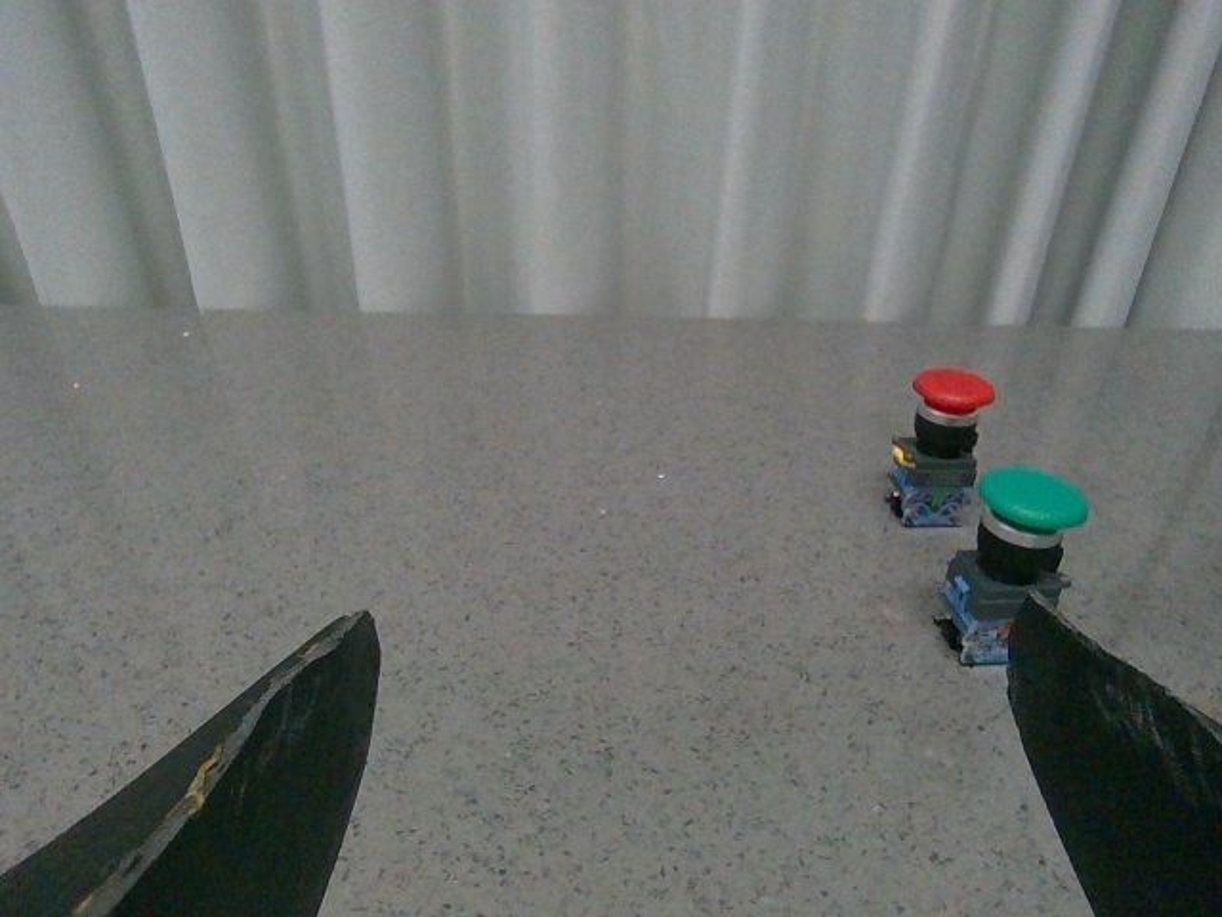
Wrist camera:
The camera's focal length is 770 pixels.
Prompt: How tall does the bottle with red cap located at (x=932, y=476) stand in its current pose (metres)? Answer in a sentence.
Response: Its top is 0.08 m up.

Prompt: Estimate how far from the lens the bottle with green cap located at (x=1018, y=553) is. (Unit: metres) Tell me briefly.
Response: About 0.28 m.

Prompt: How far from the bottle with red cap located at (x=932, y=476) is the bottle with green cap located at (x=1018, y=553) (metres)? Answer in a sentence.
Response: I get 0.10 m.

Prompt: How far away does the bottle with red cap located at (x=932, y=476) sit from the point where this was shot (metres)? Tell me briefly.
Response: About 0.39 m.

